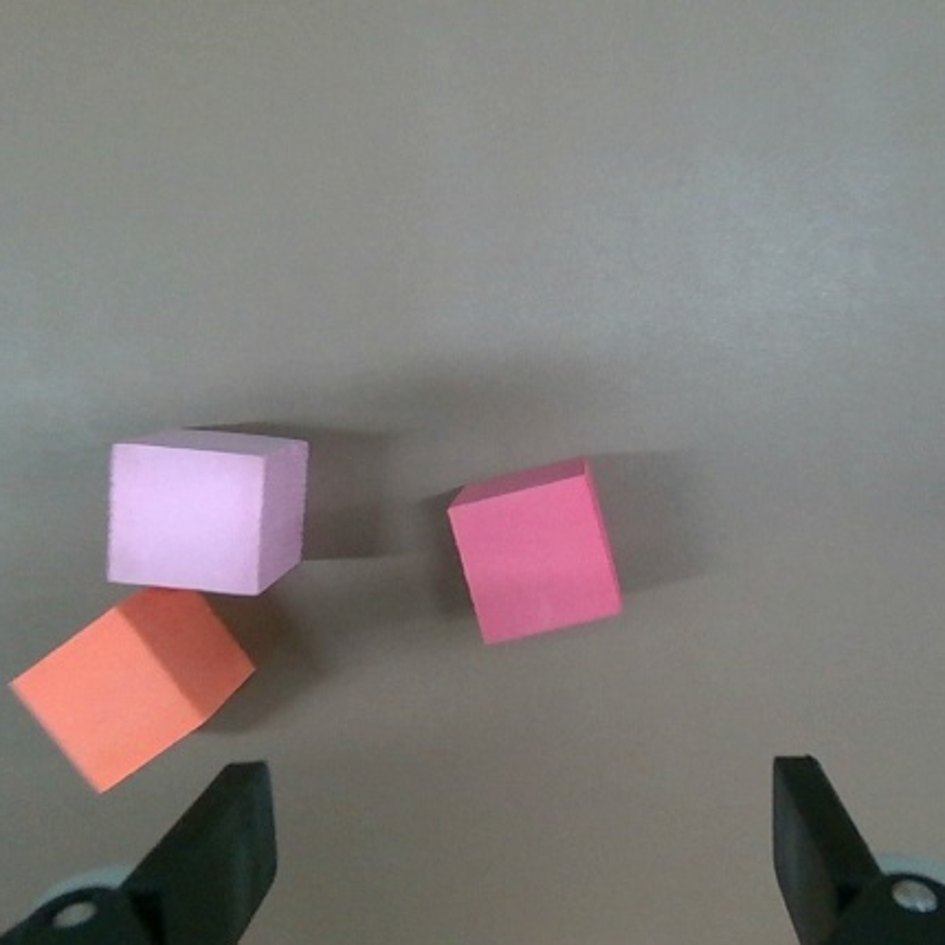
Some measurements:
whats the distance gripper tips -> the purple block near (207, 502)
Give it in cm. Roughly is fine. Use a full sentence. Measured at the fingertips, my distance to the purple block near (207, 502) is 23 cm.
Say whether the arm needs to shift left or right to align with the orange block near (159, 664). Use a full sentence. The side of the gripper that the orange block near (159, 664) is on is the left.
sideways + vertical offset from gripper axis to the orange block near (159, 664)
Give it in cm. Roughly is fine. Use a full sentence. It's 17 cm to the left and 5 cm down in the gripper's frame.
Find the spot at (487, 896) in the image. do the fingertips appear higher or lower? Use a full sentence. In the image, the fingertips appear higher than the spot at (487, 896).
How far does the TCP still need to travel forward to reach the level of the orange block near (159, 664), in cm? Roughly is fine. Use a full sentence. Moving straight along its axis, the tool tip reaches the level of the orange block near (159, 664) after 19 cm.
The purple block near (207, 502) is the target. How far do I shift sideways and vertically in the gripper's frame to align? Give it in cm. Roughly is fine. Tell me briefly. It's 14 cm to the left and 2 cm up.
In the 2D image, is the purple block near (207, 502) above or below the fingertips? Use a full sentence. The purple block near (207, 502) appears above the fingertips in the 2D image.
